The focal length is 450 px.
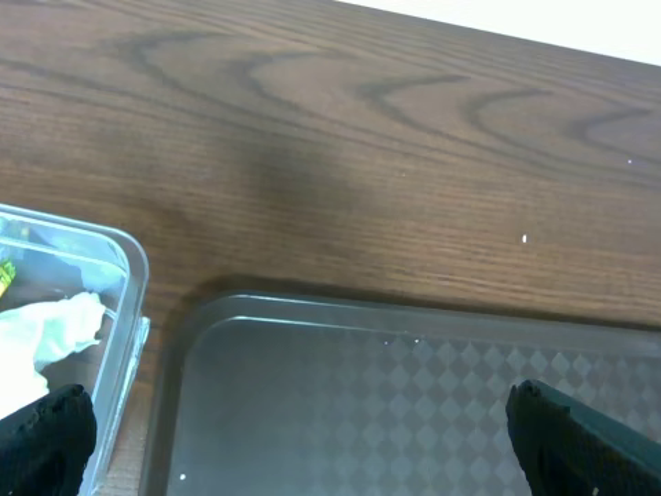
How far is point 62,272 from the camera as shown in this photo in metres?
0.23

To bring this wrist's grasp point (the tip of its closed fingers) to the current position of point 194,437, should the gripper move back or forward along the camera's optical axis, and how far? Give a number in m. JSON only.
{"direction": "forward", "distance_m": 0.156}

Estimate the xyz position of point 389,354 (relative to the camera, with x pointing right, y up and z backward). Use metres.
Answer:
(0.038, -0.071, -0.300)

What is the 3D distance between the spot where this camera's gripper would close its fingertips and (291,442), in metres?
0.19

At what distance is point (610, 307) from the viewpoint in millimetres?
365

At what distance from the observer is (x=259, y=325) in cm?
28.3

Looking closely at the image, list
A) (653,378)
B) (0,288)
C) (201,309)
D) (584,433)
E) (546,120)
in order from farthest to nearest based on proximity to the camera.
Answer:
(546,120) → (653,378) → (201,309) → (0,288) → (584,433)

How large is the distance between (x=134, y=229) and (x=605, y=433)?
28.0cm

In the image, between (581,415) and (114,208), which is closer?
(581,415)

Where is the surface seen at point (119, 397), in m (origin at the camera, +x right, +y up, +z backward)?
(-0.088, -0.062, -0.178)

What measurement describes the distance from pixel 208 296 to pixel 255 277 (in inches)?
1.32

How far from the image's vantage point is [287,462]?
25.9 cm

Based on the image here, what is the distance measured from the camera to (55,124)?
0.30 meters

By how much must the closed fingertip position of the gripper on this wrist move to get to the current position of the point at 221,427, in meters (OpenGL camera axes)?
(-0.056, -0.071, -0.161)

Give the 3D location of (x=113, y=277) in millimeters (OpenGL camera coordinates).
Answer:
(-118, -16, -234)

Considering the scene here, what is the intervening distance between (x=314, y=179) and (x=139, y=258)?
0.18 metres

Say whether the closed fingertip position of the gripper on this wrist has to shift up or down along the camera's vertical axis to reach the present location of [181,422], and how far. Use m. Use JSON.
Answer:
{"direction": "down", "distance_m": 0.067}

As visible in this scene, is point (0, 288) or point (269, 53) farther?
point (269, 53)

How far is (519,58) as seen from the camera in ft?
1.47

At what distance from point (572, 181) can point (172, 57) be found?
1.164ft

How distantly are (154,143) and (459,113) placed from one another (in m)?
0.26

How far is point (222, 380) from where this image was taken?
265mm

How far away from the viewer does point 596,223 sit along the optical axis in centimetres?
39.4

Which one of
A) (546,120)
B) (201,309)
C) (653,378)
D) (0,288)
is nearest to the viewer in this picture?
(0,288)

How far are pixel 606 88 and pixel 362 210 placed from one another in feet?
1.01

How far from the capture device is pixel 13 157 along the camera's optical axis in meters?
0.28

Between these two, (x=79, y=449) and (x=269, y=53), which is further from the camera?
(x=269, y=53)
